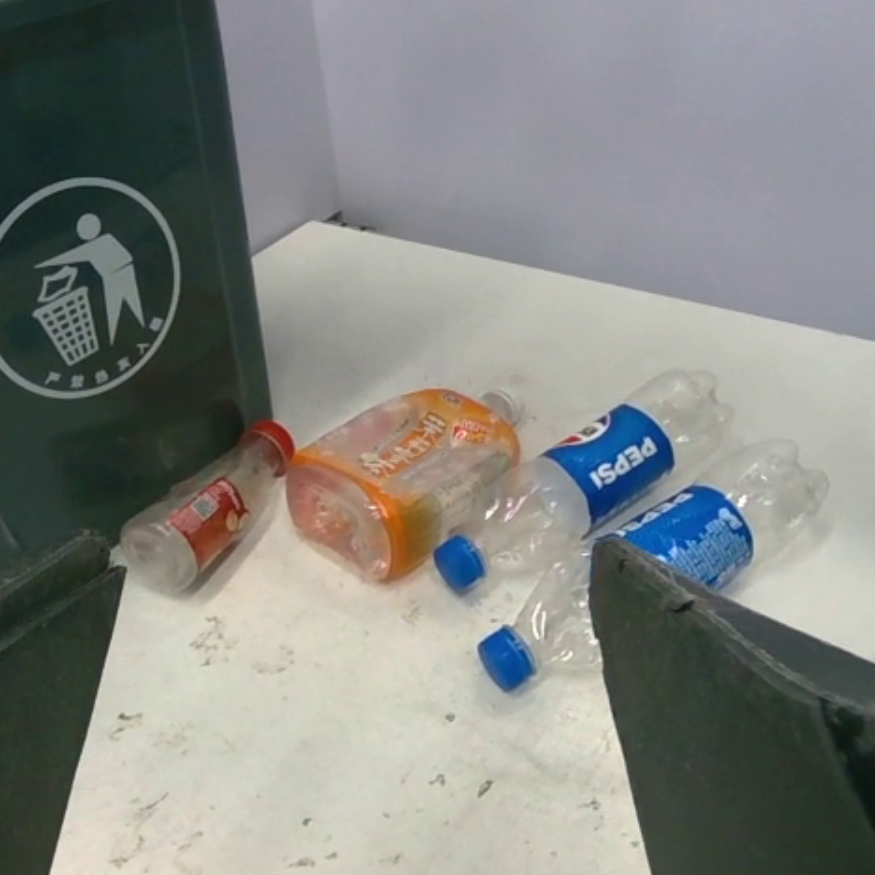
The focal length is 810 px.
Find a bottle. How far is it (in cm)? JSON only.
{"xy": [657, 434], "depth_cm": 52.6}
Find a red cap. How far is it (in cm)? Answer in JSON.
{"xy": [266, 429], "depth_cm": 60.5}
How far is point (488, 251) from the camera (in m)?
0.916
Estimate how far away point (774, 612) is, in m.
0.473
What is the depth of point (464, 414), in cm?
57.0
